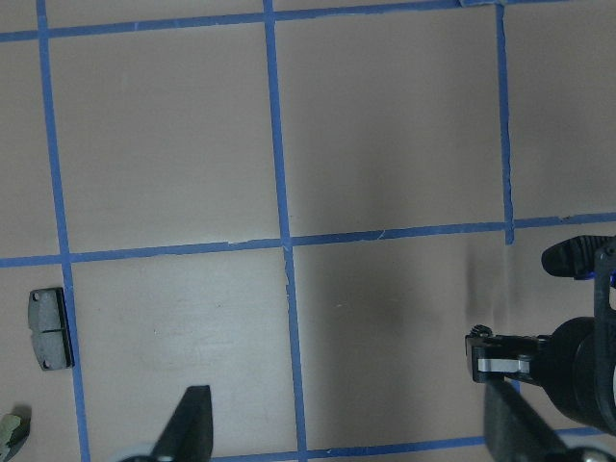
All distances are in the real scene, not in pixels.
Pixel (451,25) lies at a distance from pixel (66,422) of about 596 mm.
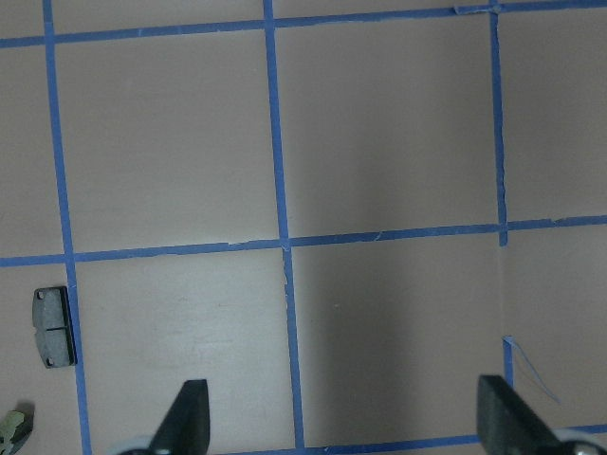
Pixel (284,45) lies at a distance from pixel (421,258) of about 276 mm.
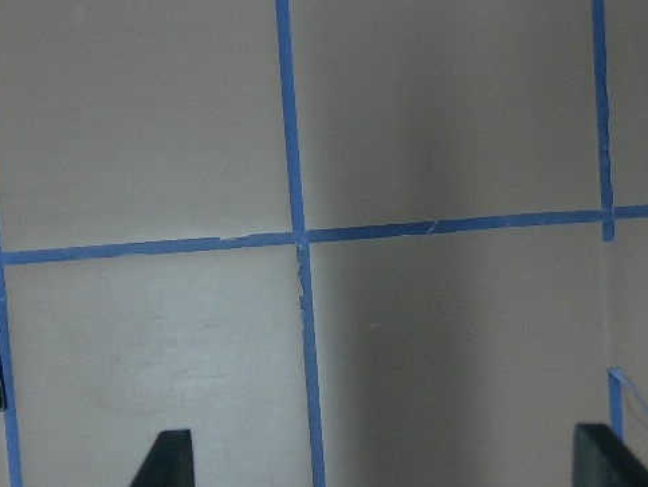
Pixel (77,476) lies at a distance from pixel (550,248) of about 415 mm.
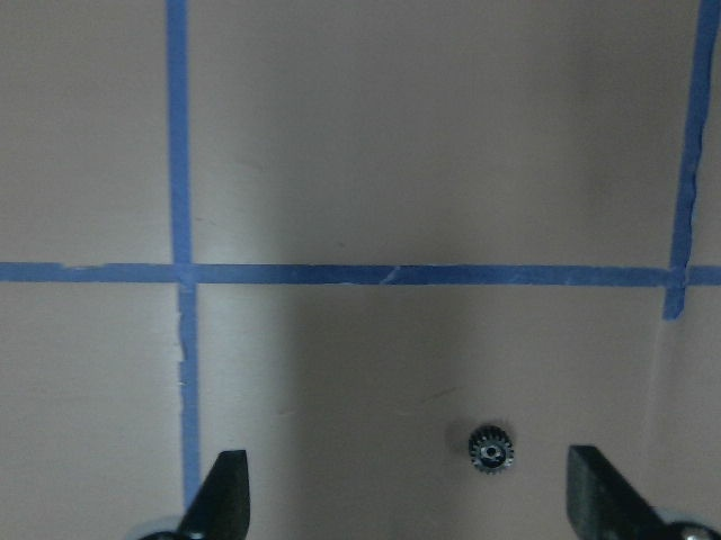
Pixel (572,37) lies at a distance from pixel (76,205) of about 242 mm.
